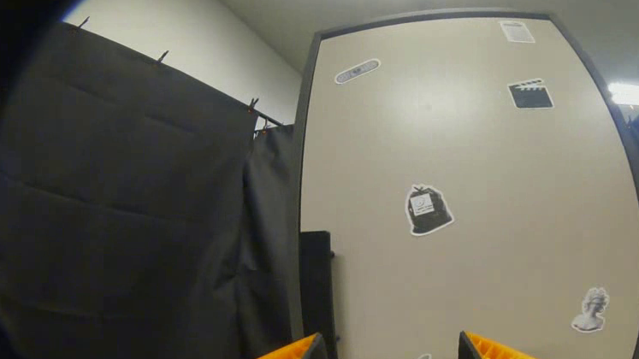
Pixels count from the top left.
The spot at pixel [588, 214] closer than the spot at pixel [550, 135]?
Yes
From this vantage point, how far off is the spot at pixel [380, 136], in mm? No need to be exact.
Close to 282 mm.
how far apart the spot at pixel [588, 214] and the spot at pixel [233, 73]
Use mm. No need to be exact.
About 2741 mm.
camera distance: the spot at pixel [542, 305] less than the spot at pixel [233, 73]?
Yes
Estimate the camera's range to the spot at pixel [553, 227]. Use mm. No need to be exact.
Roughly 170 mm from the viewpoint.
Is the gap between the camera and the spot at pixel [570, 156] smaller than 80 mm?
No
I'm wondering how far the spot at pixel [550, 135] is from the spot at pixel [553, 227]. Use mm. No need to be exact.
The distance is about 108 mm.
